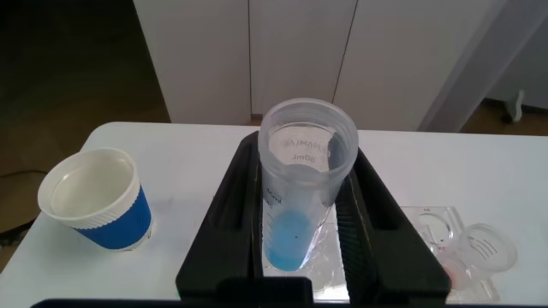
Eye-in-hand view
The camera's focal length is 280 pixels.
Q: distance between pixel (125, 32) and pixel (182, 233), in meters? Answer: About 2.371 m
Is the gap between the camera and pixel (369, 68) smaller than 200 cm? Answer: Yes
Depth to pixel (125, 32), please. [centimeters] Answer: About 216.7 cm
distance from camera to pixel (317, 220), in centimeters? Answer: About 11.1 cm
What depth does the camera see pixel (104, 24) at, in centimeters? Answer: About 223.5 cm
